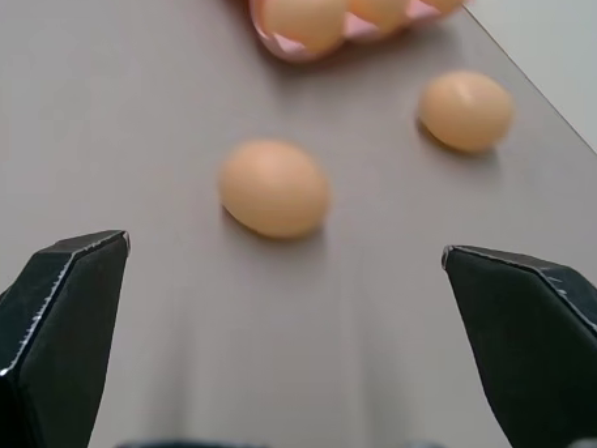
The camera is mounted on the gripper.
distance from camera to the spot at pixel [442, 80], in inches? 10.8 in
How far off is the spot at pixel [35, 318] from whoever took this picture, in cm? 6.0 cm
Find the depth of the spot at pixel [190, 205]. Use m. 0.237 m
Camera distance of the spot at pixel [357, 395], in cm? 20.5 cm
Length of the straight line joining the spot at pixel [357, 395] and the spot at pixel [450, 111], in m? 0.149 m
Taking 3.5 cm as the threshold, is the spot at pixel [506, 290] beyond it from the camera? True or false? true
